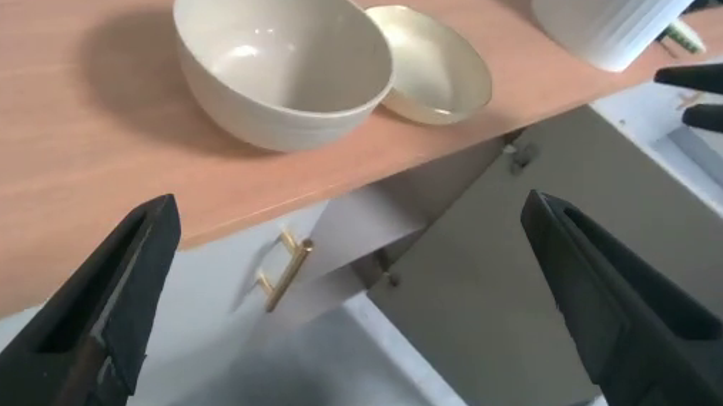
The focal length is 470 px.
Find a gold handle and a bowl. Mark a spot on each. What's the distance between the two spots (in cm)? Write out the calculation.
Gold handle: pixel (300, 250), depth ≈ 40.2 cm
Bowl: pixel (284, 51), depth ≈ 35.5 cm
Gap in the image plane ≈ 15.4 cm
Depth gap = 40.2 − 35.5 = 4.7 cm
Distance = √(gap in the image plane² + depth gap²) = √(15.4² + 4.7²) = 16.1 cm
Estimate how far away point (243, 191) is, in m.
0.28
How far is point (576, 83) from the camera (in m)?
0.54
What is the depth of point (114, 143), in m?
0.27
